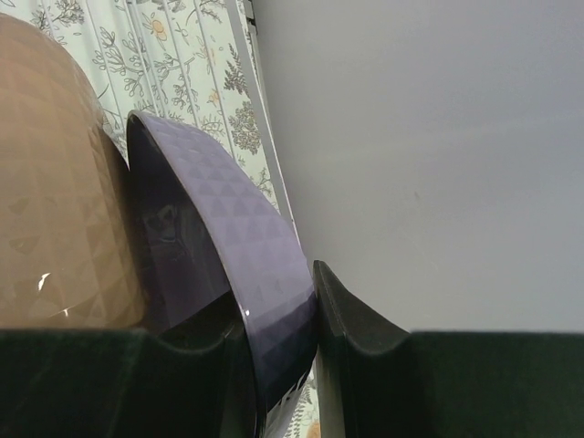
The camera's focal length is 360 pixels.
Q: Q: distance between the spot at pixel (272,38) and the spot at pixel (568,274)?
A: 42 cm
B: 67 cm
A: A
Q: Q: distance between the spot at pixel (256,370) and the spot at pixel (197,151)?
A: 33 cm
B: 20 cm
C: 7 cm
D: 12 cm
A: C
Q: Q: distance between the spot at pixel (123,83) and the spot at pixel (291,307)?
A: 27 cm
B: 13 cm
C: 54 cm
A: A
